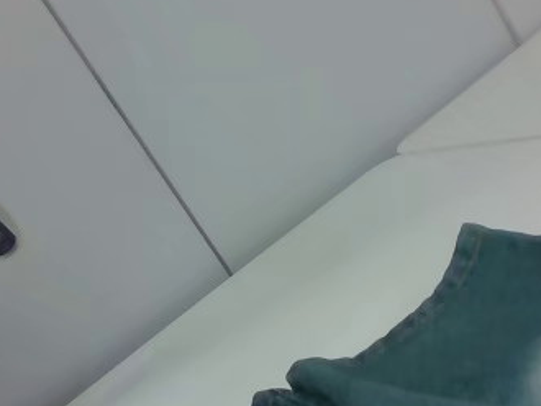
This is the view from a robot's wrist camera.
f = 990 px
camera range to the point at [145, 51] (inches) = 35.7
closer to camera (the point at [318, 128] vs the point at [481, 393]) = point at [481, 393]
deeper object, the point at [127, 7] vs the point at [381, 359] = point at [127, 7]
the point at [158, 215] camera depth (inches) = 36.1
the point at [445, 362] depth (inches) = 21.1
